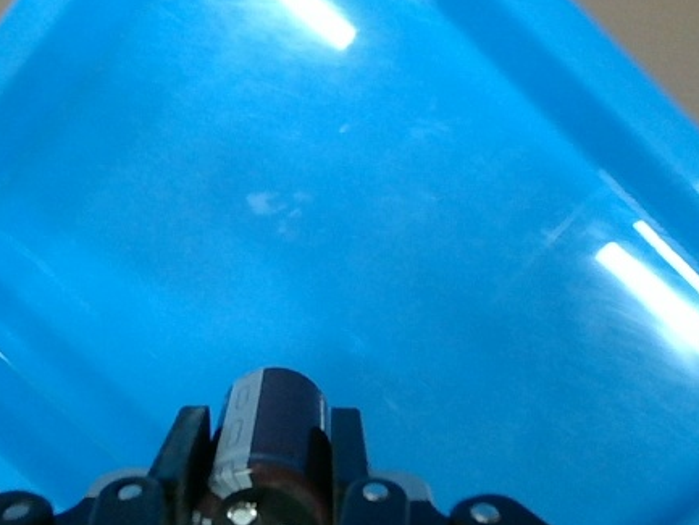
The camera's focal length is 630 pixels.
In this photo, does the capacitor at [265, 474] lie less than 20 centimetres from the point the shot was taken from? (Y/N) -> Y.
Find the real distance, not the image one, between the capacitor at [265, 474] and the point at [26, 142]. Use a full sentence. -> As the crow flies, the capacitor at [265, 474] to the point at [26, 142] is 17.0 centimetres.
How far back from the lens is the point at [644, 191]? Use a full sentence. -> Along the camera's viewing axis, the point at [644, 191] is 21.9 centimetres out.
